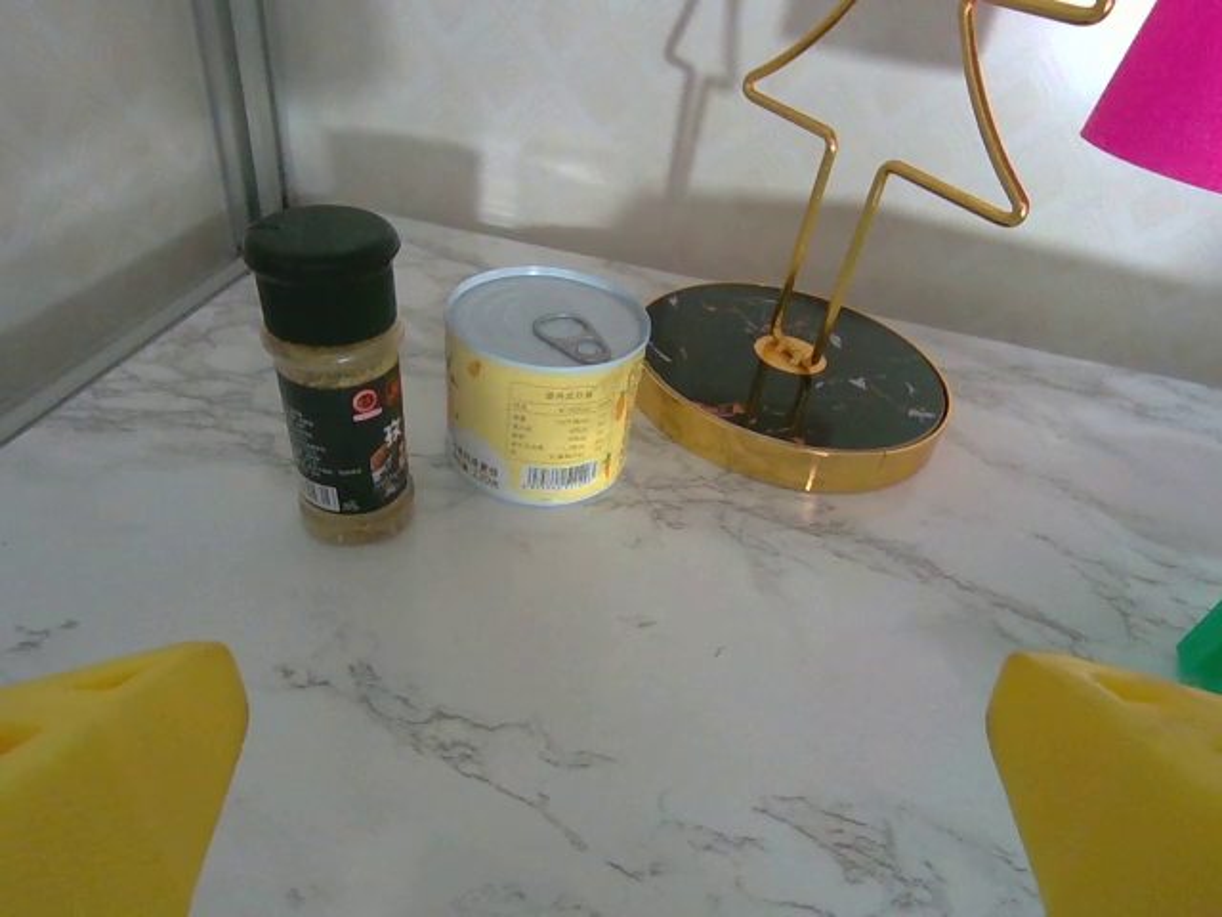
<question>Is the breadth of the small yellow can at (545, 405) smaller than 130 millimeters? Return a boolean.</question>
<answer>True</answer>
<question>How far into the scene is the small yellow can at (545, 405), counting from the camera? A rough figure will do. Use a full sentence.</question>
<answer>Seen from the camera, the small yellow can at (545, 405) lies at a depth of 254 millimeters.</answer>
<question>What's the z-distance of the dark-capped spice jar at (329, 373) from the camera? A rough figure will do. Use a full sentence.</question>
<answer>Measured from the camera, the dark-capped spice jar at (329, 373) is 211 millimeters away.</answer>
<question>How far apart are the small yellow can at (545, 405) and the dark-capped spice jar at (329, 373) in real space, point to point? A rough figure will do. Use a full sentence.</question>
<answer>The estimated distance from the dark-capped spice jar at (329, 373) to the small yellow can at (545, 405) is 72 millimeters.</answer>
